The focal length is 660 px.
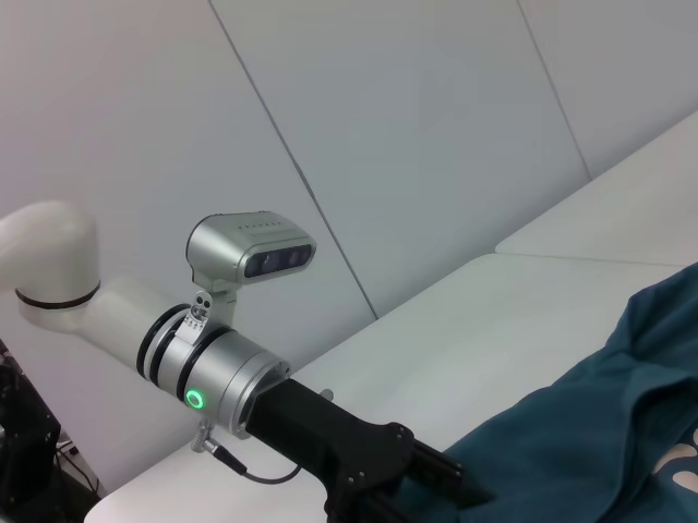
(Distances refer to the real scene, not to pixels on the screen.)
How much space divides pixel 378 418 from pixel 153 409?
13.14 inches

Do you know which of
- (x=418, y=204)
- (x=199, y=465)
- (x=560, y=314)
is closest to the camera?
(x=560, y=314)

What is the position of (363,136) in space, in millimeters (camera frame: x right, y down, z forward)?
(11, -168, 870)

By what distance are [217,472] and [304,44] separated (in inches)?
20.33

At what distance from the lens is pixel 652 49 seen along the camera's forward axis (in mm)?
998

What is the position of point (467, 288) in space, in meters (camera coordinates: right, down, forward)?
(0.139, 0.030, 0.817)

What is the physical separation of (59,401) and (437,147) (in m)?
0.573

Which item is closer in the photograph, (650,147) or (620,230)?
(620,230)

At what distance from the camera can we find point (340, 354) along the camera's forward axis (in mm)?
821

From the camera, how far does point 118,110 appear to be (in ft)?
2.504

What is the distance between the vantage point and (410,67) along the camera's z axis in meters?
0.878

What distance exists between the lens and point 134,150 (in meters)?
0.775

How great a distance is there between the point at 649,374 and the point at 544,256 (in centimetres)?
38.8

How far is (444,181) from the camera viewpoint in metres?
0.915

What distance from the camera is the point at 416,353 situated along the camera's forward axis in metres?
0.713

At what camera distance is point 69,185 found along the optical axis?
2.479ft

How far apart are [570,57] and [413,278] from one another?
15.39 inches

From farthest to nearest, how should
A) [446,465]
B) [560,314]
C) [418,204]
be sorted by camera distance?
[418,204]
[560,314]
[446,465]

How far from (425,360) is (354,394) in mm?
84

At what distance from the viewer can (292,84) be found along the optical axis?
2.724ft

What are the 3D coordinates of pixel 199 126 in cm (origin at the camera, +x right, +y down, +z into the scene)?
(-18.7, -16.5, 79.7)

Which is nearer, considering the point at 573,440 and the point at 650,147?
the point at 573,440

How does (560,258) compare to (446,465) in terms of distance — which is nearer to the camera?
(446,465)
